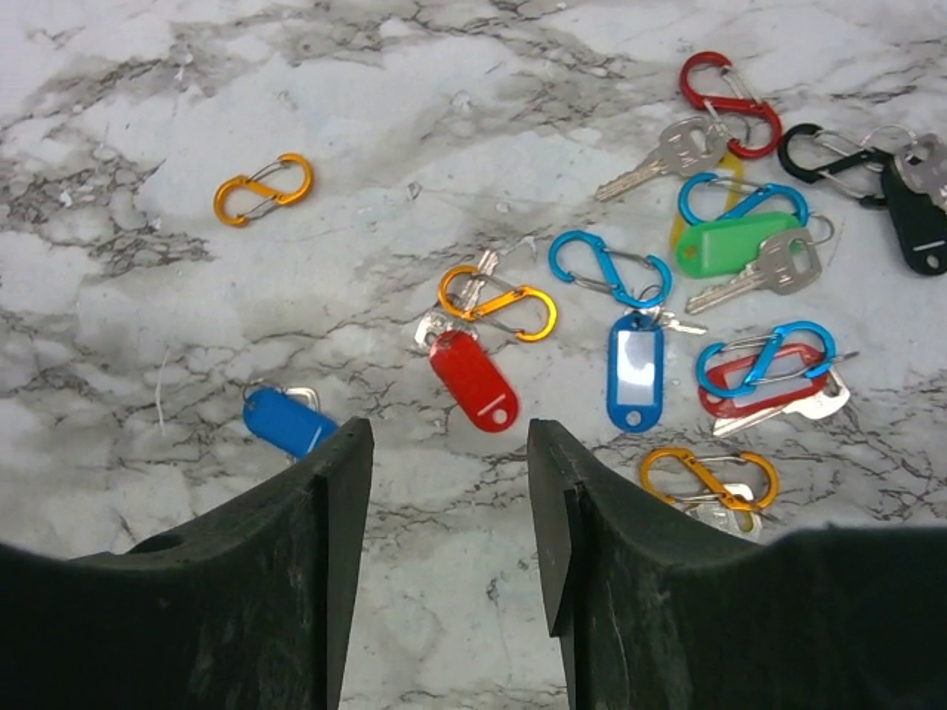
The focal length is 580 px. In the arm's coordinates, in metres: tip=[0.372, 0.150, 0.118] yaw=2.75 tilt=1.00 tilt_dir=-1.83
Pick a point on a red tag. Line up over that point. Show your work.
Red tag: at (465, 369)
Going straight down, the gripper lands at: (502, 425)
Offset right in the picture: about -0.015 m
Offset up in the picture: about 0.023 m
Picture right, in the arm's axes = (cos(yaw), sin(yaw)) = (cos(2.75), sin(2.75)) = (-0.924, 0.382)
Picture up, in the arm's axes = (-sin(yaw), cos(yaw)) = (-0.382, -0.924)
Move = offset right * picture right + offset up * picture up = -0.015 * (-0.924, 0.382) + 0.023 * (-0.382, -0.924) = (0.005, -0.027) m
Goal = tip + move = (0.372, 0.150) + (0.005, -0.027) = (0.377, 0.123) m
Distance to move = sqrt(0.005^2 + (-0.027)^2) = 0.027 m
Lined up to begin with (within 0.02 m)? 0.027 >= 0.02, so no
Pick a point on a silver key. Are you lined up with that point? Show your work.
Silver key: at (774, 272)
Going straight down, the gripper lands at: (502, 425)
Offset right in the picture: about 0.110 m
Offset up in the picture: about 0.058 m
Picture right, in the arm's axes = (cos(yaw), sin(yaw)) = (cos(2.75), sin(2.75)) = (-0.924, 0.382)
Picture up, in the arm's axes = (-sin(yaw), cos(yaw)) = (-0.382, -0.924)
Move = offset right * picture right + offset up * picture up = 0.110 * (-0.924, 0.382) + 0.058 * (-0.382, -0.924) = (-0.124, -0.012) m
Goal = tip + move = (0.372, 0.150) + (-0.124, -0.012) = (0.248, 0.138) m
Distance to move = sqrt((-0.124)^2 + (-0.012)^2) = 0.125 m
Lined up (within 0.02 m)? 0.125 >= 0.02, so no
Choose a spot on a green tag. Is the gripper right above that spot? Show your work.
Green tag: at (718, 247)
Going straight down, the gripper lands at: (502, 425)
Offset right in the picture: about 0.087 m
Offset up in the picture: about 0.069 m
Picture right, in the arm's axes = (cos(yaw), sin(yaw)) = (cos(2.75), sin(2.75)) = (-0.924, 0.382)
Picture up, in the arm's axes = (-sin(yaw), cos(yaw)) = (-0.382, -0.924)
Move = offset right * picture right + offset up * picture up = 0.087 * (-0.924, 0.382) + 0.069 * (-0.382, -0.924) = (-0.107, -0.031) m
Goal = tip + move = (0.372, 0.150) + (-0.107, -0.031) = (0.265, 0.119) m
Distance to move = sqrt((-0.107)^2 + (-0.031)^2) = 0.111 m
Lined up (within 0.02 m)? 0.111 >= 0.02, so no
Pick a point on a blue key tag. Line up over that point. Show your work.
Blue key tag: at (637, 340)
Going straight down, the gripper lands at: (502, 425)
Offset right in the picture: about 0.055 m
Offset up in the picture: about 0.034 m
Picture right, in the arm's axes = (cos(yaw), sin(yaw)) = (cos(2.75), sin(2.75)) = (-0.924, 0.382)
Picture up, in the arm's axes = (-sin(yaw), cos(yaw)) = (-0.382, -0.924)
Move = offset right * picture right + offset up * picture up = 0.055 * (-0.924, 0.382) + 0.034 * (-0.382, -0.924) = (-0.064, -0.010) m
Goal = tip + move = (0.372, 0.150) + (-0.064, -0.010) = (0.308, 0.140) m
Distance to move = sqrt((-0.064)^2 + (-0.010)^2) = 0.065 m
Lined up to begin with (within 0.02 m)? 0.065 >= 0.02, so no
